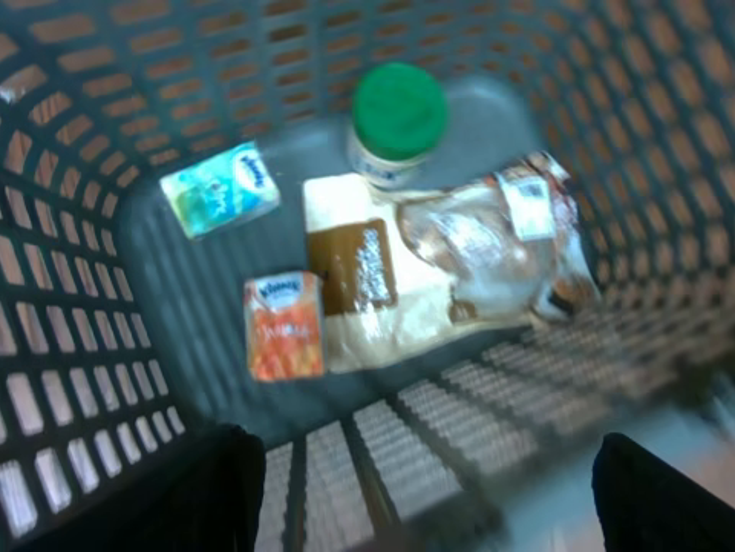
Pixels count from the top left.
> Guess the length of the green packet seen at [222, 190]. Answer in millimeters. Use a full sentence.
Judging from the image, the green packet seen at [222, 190] is about 72 mm long.
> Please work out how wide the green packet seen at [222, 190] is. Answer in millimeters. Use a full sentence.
Width-wise, the green packet seen at [222, 190] comes in at 48 mm.
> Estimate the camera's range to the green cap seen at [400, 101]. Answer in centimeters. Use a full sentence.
In camera coordinates, the green cap seen at [400, 101] has a depth of 34 cm.
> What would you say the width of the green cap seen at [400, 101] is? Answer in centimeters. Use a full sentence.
The real width of the green cap seen at [400, 101] is roughly 6 cm.
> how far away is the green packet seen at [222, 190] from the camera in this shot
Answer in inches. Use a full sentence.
The camera is separated from the green packet seen at [222, 190] by 14 in.
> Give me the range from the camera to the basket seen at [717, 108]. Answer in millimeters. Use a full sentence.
In camera coordinates, the basket seen at [717, 108] has a depth of 290 mm.
